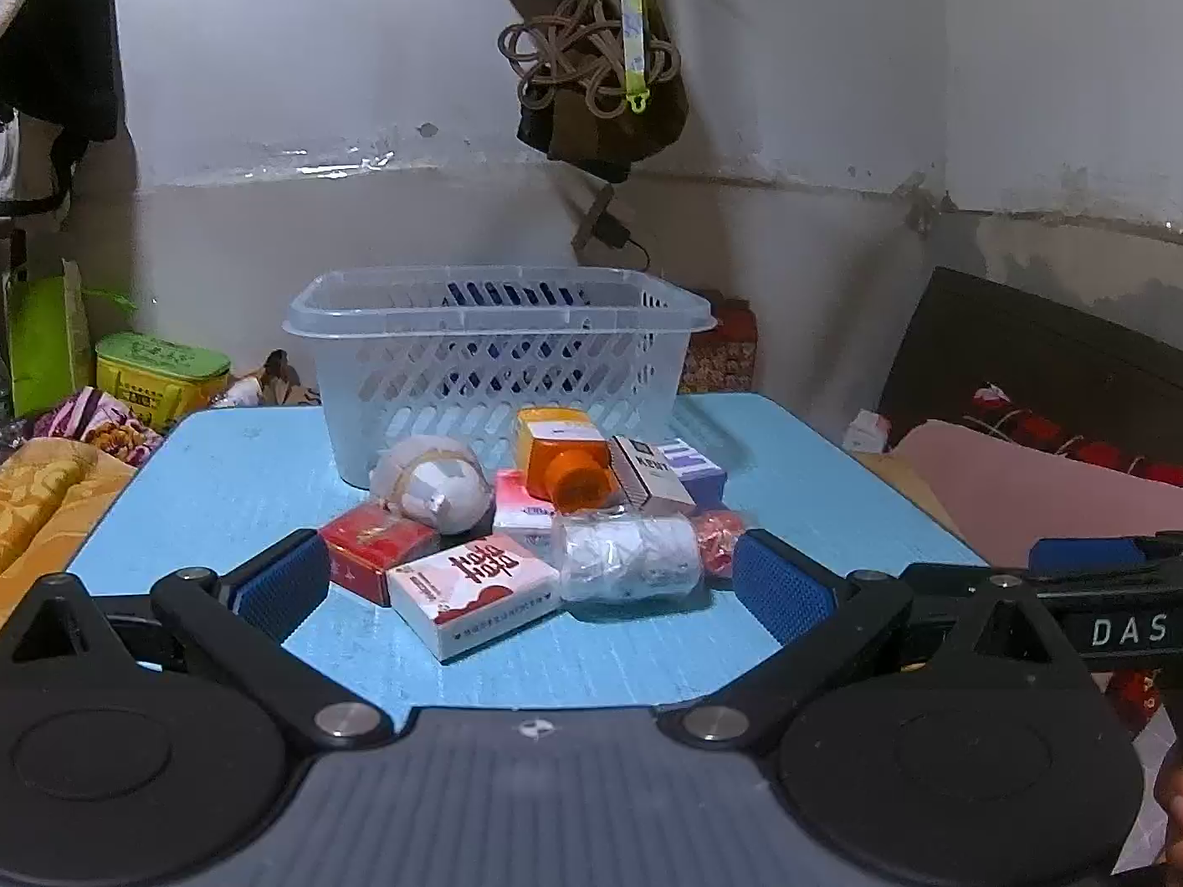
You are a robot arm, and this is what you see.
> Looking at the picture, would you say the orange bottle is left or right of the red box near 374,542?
right
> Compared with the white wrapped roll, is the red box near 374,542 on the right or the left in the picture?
left
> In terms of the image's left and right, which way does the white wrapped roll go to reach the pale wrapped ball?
left
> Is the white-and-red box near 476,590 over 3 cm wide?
yep
